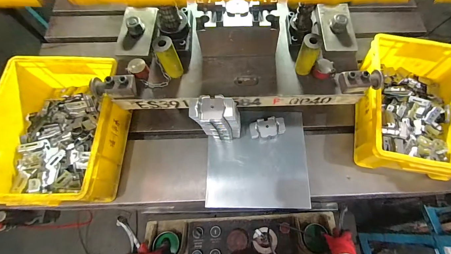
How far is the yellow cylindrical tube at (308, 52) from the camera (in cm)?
52.1
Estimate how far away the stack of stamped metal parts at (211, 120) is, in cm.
54.7
